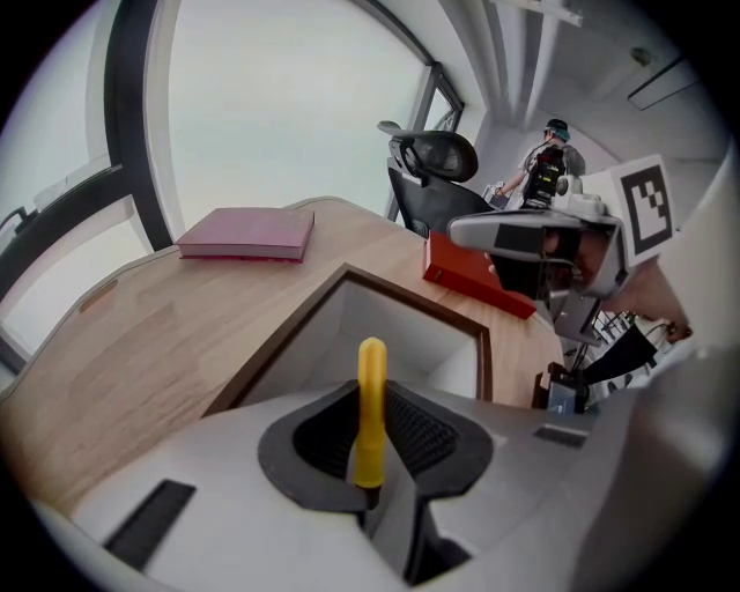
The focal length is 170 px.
Along the camera's viewing axis, pixel [237, 161] is 492 mm out.
The distance from the camera to pixel [328, 198] is 531 mm.
Looking at pixel [453, 382] and pixel [213, 274], the one further back is pixel [213, 274].
Pixel [442, 156] and pixel [328, 198] sit about 367 mm from each other.
The camera sees pixel [442, 156] at a depth of 369 mm.
Pixel [341, 275] lies at roughly 127 mm from the camera.
The depth of pixel [319, 237] is 341 mm.
